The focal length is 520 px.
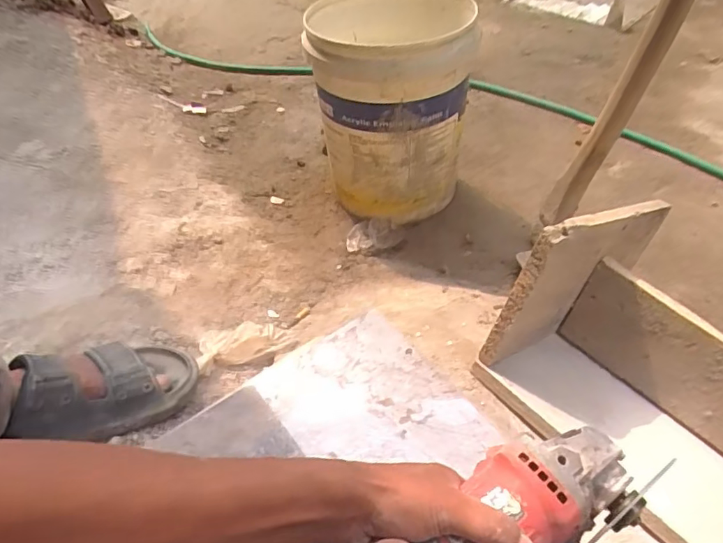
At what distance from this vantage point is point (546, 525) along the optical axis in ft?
1.064

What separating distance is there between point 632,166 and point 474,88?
0.515 metres

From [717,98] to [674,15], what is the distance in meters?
0.920

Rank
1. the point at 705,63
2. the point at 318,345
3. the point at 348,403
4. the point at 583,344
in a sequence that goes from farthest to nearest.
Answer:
the point at 705,63 → the point at 583,344 → the point at 318,345 → the point at 348,403

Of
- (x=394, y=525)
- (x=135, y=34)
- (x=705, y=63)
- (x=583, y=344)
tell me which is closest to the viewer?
(x=394, y=525)

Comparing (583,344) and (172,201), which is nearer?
(583,344)

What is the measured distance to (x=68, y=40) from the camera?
5.169 feet

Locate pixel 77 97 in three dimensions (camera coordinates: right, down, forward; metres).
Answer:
(-0.710, -0.435, 1.287)

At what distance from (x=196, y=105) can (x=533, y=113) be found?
0.938 metres

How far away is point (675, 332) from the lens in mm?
571

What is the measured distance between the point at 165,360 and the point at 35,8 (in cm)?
166.4

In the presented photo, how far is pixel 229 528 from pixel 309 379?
221 mm

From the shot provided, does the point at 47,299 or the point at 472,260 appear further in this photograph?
the point at 472,260

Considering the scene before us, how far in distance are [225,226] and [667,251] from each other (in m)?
0.813

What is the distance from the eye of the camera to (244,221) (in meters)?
0.981

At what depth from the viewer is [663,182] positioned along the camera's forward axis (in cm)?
109.6

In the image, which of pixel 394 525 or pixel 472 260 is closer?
pixel 394 525

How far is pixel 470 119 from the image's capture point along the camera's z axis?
4.345 feet

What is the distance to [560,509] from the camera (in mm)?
329

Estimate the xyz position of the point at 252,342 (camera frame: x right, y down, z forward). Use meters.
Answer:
(-0.143, 0.093, 0.680)

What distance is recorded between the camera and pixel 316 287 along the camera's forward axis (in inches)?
33.21

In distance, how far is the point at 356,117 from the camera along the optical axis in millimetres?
904

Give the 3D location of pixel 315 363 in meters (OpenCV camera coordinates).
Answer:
(-0.046, 0.090, 0.514)
